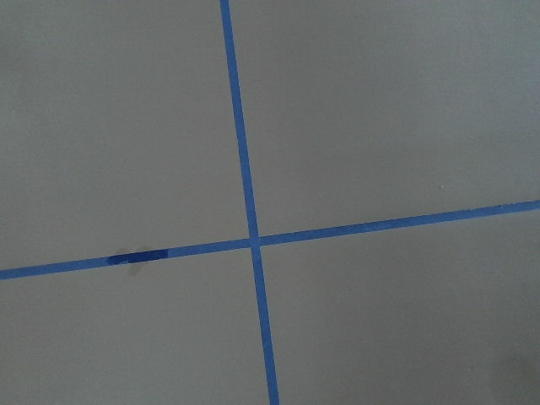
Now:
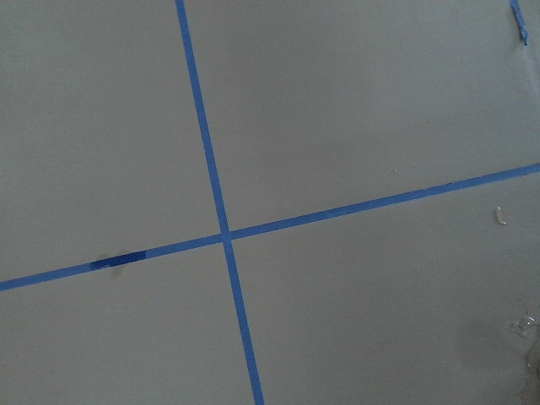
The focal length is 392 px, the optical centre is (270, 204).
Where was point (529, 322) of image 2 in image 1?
out of view
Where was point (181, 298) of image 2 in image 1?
[202, 303]
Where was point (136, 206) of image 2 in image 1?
[161, 200]
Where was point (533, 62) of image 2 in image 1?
out of view
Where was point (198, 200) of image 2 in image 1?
[228, 200]
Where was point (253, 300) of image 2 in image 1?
[278, 312]
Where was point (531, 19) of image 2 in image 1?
out of view
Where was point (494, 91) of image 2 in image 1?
out of view
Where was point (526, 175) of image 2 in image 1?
out of view
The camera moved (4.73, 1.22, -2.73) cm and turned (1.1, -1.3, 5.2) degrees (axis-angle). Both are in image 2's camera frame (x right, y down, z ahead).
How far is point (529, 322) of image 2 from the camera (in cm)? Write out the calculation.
In image 1: out of view, so can't triangulate
Depth by eye ≈ 43.5 cm
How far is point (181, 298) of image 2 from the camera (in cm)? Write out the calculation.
In image 1: (202, 303)
Lens distortion: small
Without the rotation = (202, 303) rotated by (-1.1, 1.3, -5.2) degrees = (220, 316)
Shift in x = 220 − 181 = 39 px
Pixels from centre = 220 − 270 = -50 px
Depth = (focal length × move right − pixels from centre × move ahead) ÷ shift = (392 × 4.73 − (-50) × (-2.73)) ÷ 39 = (1854.16 − 136.5) ÷ 39 = 1717.66 ÷ 39 = 44.0 cm
